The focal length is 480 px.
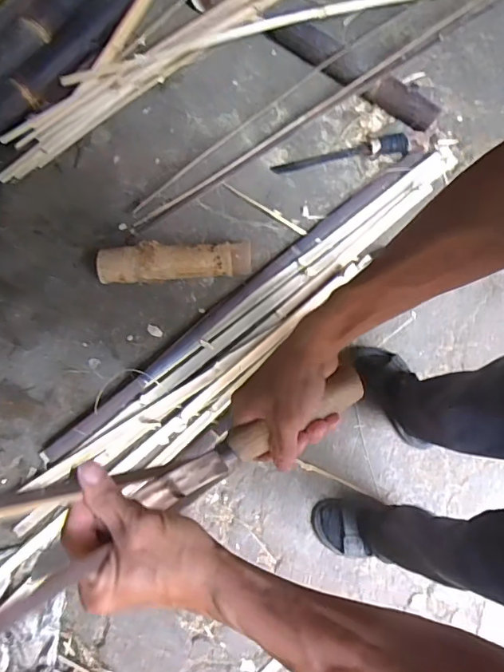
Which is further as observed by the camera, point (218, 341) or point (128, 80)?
point (128, 80)

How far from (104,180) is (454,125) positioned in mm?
934

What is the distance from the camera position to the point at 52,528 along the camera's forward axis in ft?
3.11

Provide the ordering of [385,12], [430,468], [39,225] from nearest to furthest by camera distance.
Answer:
[430,468], [39,225], [385,12]

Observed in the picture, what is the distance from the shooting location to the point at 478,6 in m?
1.29

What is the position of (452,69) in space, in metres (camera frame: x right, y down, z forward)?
(0.562, -0.745, 1.345)

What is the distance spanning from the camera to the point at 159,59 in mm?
1199

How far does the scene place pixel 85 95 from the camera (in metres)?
1.19

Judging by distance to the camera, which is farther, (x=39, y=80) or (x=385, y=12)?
(x=385, y=12)

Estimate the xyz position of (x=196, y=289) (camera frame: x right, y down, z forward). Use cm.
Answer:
(-12.8, -10.8, 111.2)

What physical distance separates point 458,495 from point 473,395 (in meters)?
0.40

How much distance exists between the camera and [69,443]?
3.201 feet

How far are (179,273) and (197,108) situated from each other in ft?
1.56

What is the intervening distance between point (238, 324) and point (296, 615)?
0.84 m

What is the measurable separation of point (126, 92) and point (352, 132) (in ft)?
1.93

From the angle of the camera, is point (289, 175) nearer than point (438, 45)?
Yes

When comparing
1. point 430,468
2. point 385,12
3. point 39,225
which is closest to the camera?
point 430,468

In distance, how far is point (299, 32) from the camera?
126.4 centimetres

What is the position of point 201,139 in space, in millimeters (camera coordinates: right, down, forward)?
(-128, -497, 1213)

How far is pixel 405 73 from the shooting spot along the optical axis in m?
1.32

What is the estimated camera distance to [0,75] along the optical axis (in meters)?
1.13

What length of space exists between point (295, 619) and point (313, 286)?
0.90 meters

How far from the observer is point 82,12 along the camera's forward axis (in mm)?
1197
